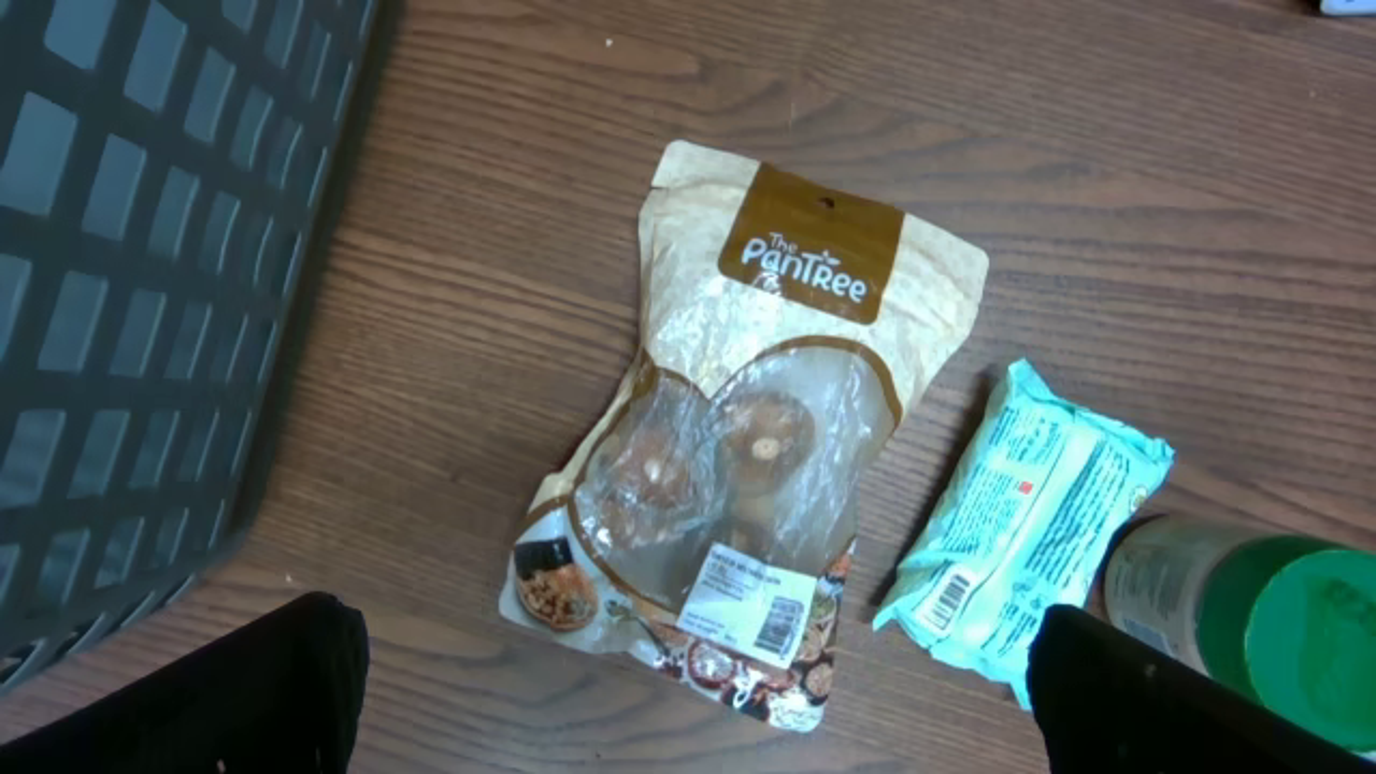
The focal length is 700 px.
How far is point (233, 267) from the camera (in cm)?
23.2
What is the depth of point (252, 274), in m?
0.245
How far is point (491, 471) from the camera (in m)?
0.316
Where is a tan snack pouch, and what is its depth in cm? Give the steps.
Location: (809, 291)
Edges: (653, 667), (836, 191)
Size in pixels = sqrt((836 - 653)**2 + (667 - 191)**2) = 510 px
Physical size ~ 21.8 cm
Depth = focal length * physical size / size in pixels = 700 * 21.8 / 510 = 29.9 cm
